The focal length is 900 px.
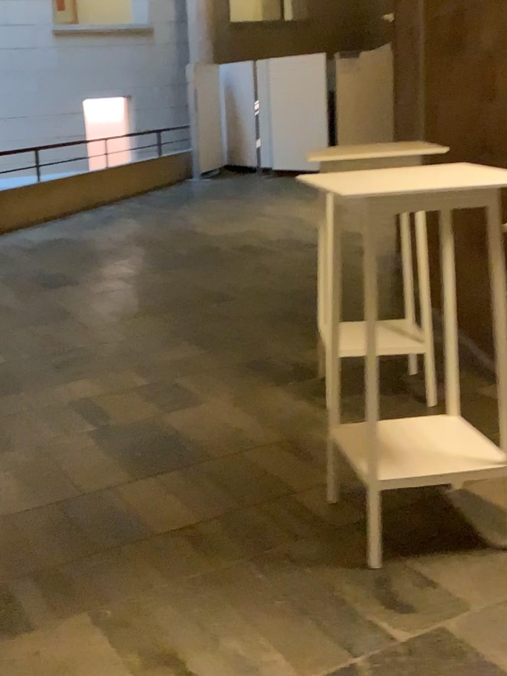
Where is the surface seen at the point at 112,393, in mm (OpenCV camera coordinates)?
(-701, 274, 4456)

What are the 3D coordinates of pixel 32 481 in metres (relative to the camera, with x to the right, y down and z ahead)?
(-0.86, 0.56, 3.53)

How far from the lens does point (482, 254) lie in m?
5.00

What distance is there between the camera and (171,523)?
3.16 m

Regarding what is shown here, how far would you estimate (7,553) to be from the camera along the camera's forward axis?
118 inches

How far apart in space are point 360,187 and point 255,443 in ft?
4.68

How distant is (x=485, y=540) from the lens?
2949mm

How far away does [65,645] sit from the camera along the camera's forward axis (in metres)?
2.50

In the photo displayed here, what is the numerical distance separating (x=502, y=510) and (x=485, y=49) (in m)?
2.41

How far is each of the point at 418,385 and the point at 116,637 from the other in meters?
2.16

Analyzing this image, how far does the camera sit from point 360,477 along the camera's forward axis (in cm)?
286

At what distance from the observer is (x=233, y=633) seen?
8.30 feet

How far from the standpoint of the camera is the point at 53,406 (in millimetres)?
4328

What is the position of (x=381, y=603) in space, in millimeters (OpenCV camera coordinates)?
(357, 743, 2633)

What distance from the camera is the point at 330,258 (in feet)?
10.1
